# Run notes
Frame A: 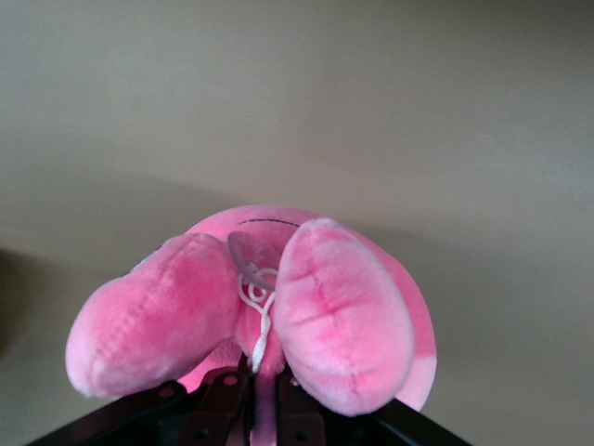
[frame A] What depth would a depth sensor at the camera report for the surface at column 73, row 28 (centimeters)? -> 34.3
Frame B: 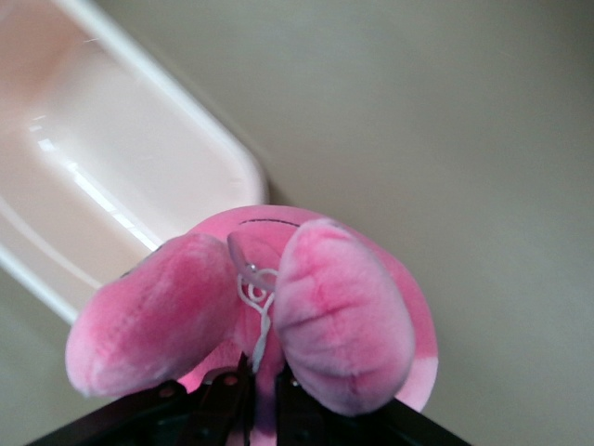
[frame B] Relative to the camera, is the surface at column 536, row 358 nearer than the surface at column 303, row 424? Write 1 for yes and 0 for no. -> 0
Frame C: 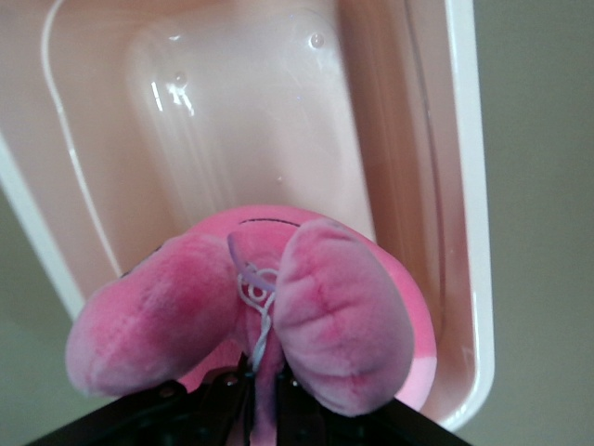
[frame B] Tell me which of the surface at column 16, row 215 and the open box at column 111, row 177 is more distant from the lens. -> open box at column 111, row 177
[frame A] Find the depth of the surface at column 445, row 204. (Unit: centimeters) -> 36.1
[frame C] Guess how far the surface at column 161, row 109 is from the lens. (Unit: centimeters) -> 29.6
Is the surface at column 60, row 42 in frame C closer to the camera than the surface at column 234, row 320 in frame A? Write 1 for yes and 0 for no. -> 0
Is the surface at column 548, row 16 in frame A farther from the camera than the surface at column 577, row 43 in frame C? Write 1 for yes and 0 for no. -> 1
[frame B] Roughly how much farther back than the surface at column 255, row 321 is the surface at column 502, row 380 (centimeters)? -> 30.5
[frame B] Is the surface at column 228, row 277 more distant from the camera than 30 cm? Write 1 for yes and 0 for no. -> 0
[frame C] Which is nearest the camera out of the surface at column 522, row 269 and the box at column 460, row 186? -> box at column 460, row 186
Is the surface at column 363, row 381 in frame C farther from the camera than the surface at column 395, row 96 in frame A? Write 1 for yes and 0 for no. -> 0
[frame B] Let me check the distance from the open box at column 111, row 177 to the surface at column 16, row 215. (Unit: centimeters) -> 10.8
